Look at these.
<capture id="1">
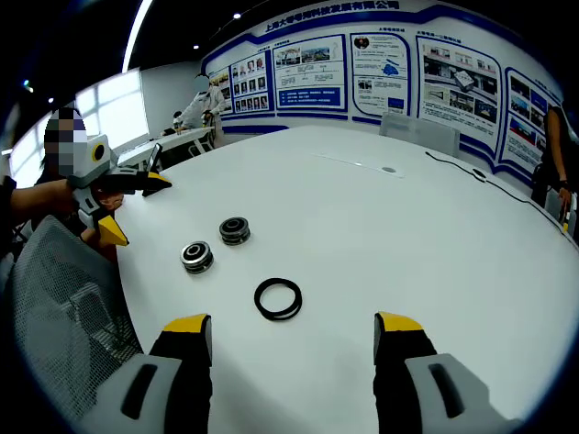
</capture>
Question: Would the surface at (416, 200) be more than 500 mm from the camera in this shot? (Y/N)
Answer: N

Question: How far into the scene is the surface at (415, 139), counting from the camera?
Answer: 821 mm

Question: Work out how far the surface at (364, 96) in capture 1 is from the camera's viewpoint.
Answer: 1779 mm

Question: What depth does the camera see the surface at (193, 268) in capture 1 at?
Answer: 206 mm

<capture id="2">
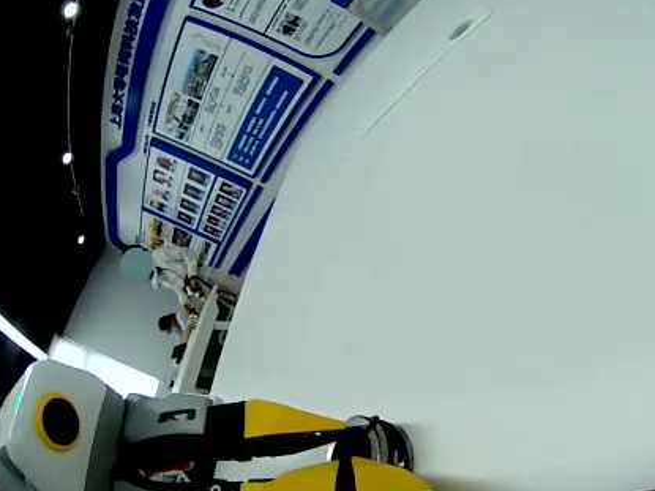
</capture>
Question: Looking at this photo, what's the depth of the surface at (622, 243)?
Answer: 78 mm

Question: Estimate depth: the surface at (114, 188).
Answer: 3124 mm

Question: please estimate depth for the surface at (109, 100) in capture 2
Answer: 2267 mm

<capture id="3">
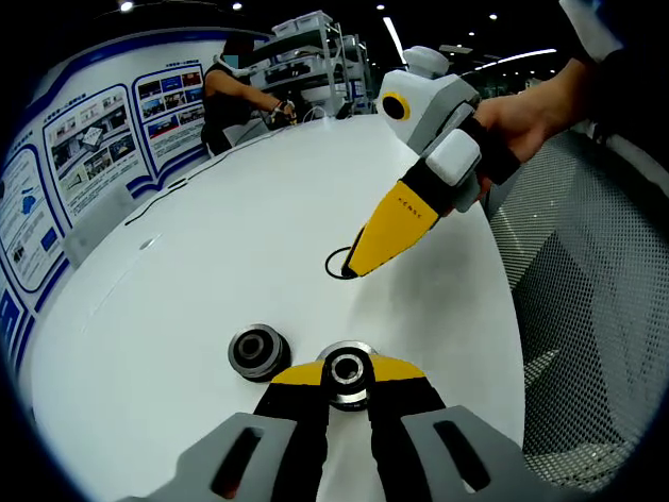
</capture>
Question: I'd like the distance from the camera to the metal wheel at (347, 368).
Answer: 120 mm

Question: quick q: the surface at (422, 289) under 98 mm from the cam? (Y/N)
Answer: N

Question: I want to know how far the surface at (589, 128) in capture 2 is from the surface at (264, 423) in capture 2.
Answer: 201 mm

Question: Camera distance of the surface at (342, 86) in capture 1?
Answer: 1870 mm

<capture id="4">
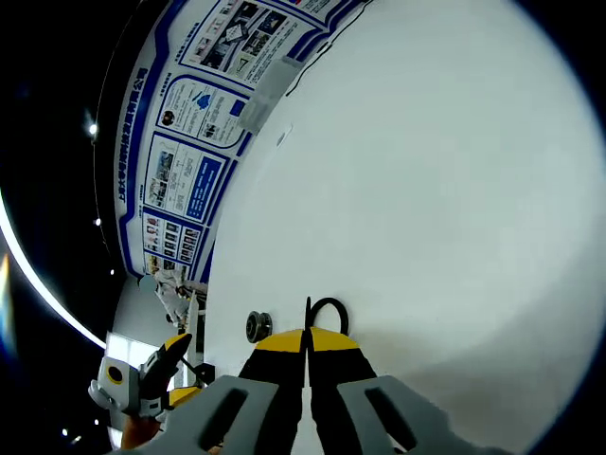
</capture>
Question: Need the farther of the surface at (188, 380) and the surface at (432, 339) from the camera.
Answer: the surface at (188, 380)

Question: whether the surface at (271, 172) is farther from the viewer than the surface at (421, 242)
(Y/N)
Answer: Y

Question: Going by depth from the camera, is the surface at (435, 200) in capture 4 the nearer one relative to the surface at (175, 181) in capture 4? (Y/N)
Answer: Y

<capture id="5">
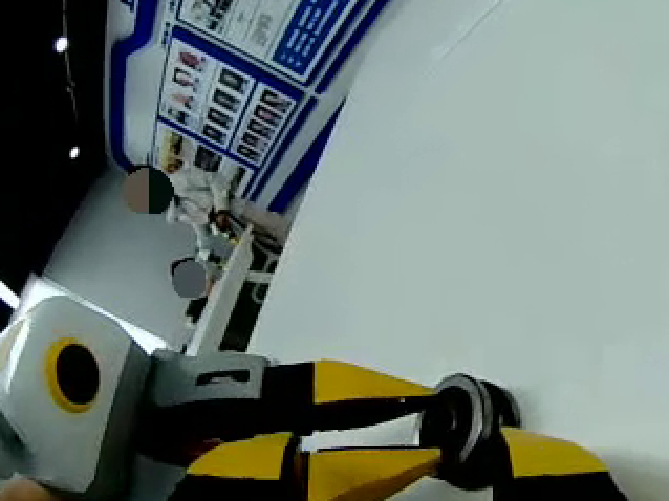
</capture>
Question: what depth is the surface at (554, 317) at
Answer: 150 mm

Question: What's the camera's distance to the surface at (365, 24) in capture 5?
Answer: 2298 mm

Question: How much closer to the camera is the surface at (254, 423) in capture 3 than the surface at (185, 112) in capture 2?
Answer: 2319 mm

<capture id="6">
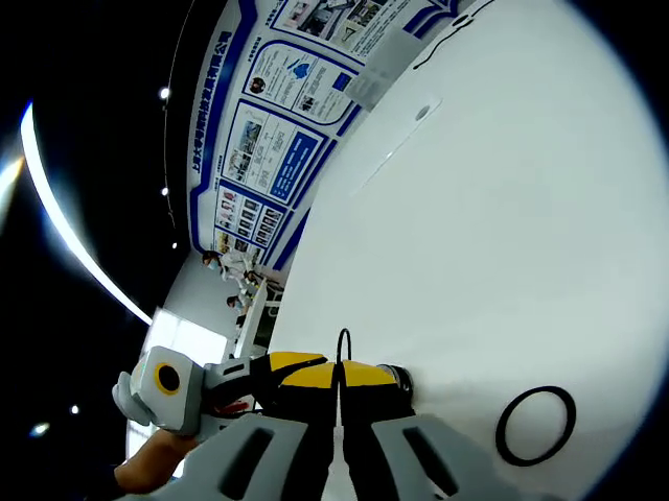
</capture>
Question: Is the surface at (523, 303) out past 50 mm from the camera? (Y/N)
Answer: Y

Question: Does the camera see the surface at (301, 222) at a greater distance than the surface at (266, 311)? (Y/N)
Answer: Y

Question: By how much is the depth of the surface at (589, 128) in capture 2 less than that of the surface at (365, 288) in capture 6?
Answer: 166 mm

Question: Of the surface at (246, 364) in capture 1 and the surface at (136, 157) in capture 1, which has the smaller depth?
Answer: the surface at (246, 364) in capture 1

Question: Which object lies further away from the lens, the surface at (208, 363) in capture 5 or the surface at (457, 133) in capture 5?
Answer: the surface at (457, 133) in capture 5

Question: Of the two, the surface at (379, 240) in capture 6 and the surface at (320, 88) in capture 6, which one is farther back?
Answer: the surface at (320, 88) in capture 6

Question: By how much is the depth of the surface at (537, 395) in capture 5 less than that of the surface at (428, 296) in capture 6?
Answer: 32 mm

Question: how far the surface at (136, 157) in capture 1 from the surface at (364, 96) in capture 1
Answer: 2430 mm

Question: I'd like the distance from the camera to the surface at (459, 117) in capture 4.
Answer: 90 mm

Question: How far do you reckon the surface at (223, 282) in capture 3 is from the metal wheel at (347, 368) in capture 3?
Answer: 172 mm

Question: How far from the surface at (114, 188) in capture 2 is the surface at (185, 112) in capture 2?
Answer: 1468 mm

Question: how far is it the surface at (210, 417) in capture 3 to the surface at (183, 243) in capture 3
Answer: 299 mm

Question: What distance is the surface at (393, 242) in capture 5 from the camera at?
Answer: 336 mm

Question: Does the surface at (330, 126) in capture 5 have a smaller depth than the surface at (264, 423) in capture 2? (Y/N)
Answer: N

